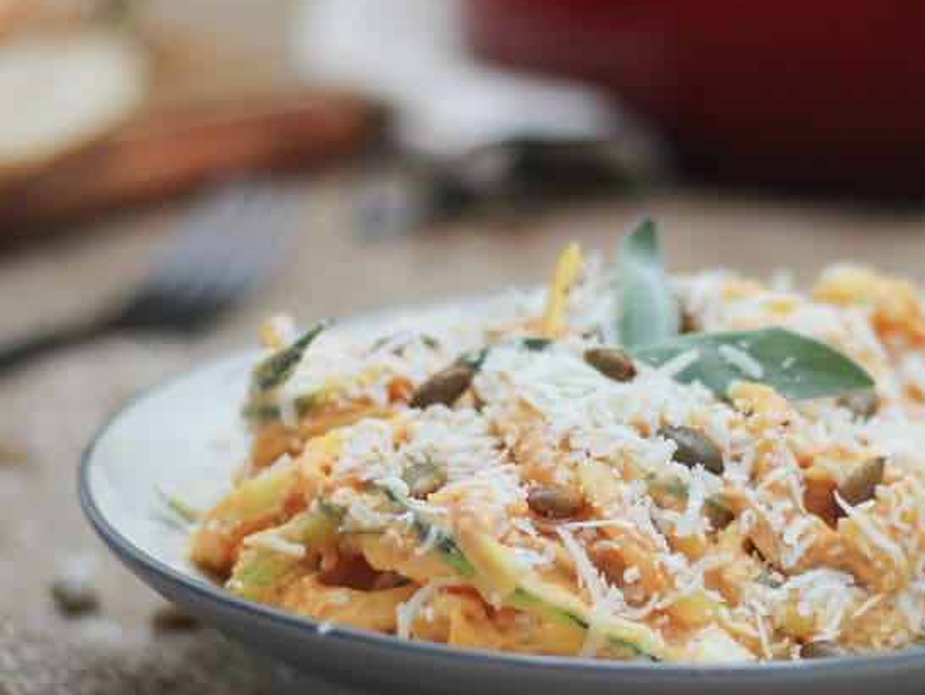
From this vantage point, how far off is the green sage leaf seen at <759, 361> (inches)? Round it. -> Approximately 25 inches.
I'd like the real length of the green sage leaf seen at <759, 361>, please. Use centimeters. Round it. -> Around 4 centimeters, longest side.
